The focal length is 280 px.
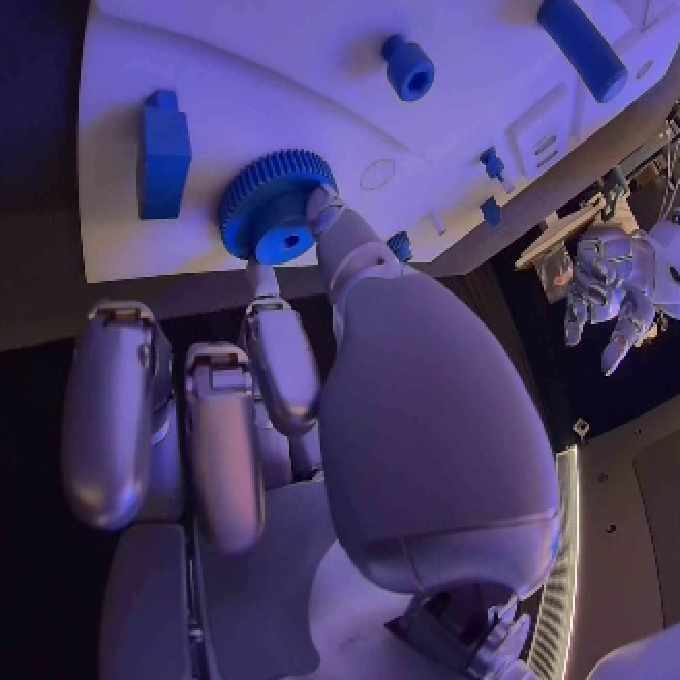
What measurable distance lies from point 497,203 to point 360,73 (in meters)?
0.287

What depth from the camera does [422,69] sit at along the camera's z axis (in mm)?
61

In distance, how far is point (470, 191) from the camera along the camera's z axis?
22.4 cm

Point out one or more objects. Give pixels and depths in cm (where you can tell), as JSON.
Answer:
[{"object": "small blue block", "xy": [164, 153], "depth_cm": 5.3}, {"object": "gear", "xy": [275, 205], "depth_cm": 11.2}, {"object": "short blue peg", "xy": [406, 69], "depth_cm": 6.1}, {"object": "long blue cylinder", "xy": [583, 42]}]

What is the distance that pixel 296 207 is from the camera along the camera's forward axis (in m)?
0.114

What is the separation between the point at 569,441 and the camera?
2163mm

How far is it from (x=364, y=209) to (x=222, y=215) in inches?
3.89

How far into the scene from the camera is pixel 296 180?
0.108 meters

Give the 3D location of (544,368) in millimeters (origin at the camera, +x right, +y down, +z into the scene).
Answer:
(2043, 262, 2347)

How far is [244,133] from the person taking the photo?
0.284ft

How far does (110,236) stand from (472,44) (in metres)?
0.160

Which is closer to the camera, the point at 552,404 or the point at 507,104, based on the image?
the point at 507,104

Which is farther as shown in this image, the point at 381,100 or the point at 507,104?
the point at 507,104

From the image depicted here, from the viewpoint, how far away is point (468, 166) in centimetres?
18.0

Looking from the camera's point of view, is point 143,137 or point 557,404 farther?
point 557,404

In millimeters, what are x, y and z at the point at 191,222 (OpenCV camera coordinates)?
(-69, -43, 113)

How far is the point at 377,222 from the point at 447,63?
0.402 ft

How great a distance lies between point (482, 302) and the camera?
1.919 meters
